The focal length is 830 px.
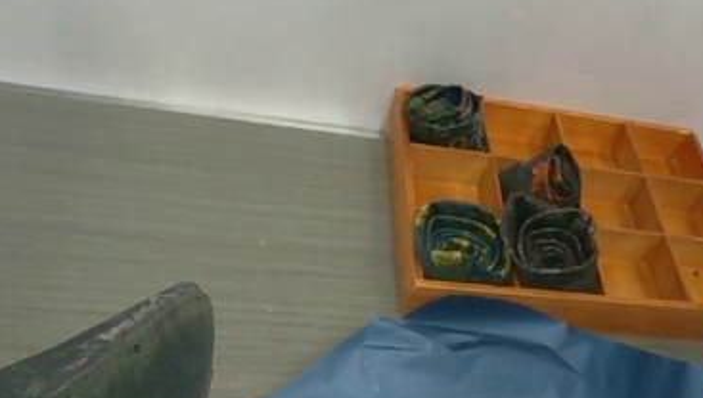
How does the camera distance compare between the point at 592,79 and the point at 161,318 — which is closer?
the point at 161,318

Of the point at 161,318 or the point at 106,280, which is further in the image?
the point at 106,280

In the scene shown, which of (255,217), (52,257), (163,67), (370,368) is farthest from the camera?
(163,67)

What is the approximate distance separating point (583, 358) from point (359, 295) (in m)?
0.198

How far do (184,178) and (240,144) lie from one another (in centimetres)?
7.1

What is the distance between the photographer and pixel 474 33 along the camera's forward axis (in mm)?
802

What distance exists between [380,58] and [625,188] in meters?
0.285

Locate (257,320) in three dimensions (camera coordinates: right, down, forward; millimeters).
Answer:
(-72, 97, 676)

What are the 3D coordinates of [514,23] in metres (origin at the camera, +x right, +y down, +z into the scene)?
(0.160, -0.170, 0.794)

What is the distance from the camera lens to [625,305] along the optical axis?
0.698 metres

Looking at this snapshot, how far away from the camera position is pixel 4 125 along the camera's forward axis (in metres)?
0.784

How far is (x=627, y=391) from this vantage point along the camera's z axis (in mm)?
622

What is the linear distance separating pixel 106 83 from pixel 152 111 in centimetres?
5.5

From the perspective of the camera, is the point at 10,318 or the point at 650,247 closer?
the point at 10,318

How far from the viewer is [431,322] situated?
679 mm

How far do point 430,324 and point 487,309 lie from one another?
0.165 feet

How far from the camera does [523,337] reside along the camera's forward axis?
0.683 meters

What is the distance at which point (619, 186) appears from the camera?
833 mm

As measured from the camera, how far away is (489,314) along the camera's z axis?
0.683m

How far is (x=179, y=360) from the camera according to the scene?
0.138 m

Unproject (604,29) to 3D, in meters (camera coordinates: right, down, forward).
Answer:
(0.252, -0.169, 0.799)

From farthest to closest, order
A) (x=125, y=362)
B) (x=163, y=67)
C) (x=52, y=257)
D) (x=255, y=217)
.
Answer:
(x=163, y=67) → (x=255, y=217) → (x=52, y=257) → (x=125, y=362)

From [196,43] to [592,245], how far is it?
41.4cm
